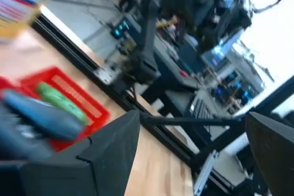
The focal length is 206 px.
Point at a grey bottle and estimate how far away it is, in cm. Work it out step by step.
Position in the image: (45, 115)
Edge pixels: (34, 127), (47, 102)
Size in pixels = sqrt((47 - 34)^2 + (127 - 102)^2) = 28 px
Real size ≈ 4.1 cm
Depth = focal length * real size / size in pixels = 206 * 4.1 / 28 = 30.2 cm
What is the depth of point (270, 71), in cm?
377.7
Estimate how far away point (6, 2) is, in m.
0.38
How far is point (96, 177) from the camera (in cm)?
6.1
